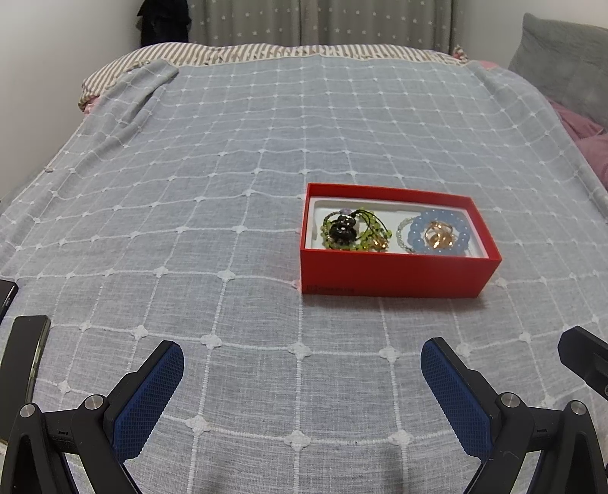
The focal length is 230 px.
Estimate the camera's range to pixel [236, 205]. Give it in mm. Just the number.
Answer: 261
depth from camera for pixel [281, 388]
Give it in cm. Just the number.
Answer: 14.3
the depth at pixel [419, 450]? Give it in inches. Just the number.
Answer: 4.4
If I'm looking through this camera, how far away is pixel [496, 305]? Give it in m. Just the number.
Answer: 0.171
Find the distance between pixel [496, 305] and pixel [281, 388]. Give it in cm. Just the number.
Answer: 16.7
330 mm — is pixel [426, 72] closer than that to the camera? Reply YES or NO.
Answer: NO
